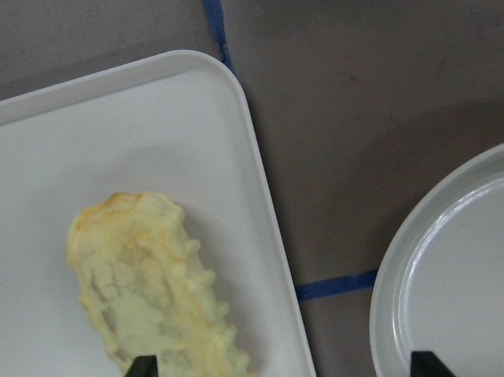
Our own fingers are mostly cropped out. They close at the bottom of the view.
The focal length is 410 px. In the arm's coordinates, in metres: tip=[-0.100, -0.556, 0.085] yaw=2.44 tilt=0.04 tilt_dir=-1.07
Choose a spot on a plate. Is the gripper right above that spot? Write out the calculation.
Plate: at (454, 295)
Spot straight below the gripper: (277, 299)
Offset right in the picture ≈ 0.100 m
Offset up in the picture ≈ 0.003 m
Picture right, in the arm's axes = (cos(yaw), sin(yaw)) = (cos(2.44), sin(2.44)) = (-0.764, 0.645)
Picture up, in the arm's axes = (-sin(yaw), cos(yaw)) = (-0.645, -0.764)
Move = offset right × picture right + offset up × picture up = 0.100 × (-0.764, 0.645) + 0.003 × (-0.645, -0.764) = (-0.078, 0.062) m
New position = tip + move = (-0.100, -0.556) + (-0.078, 0.062) = (-0.178, -0.494) m
Distance to move = √((-0.078)² + 0.062²) = 0.100 m
Lined up (within 0.02 m)? 0.100 ≥ 0.02, so no
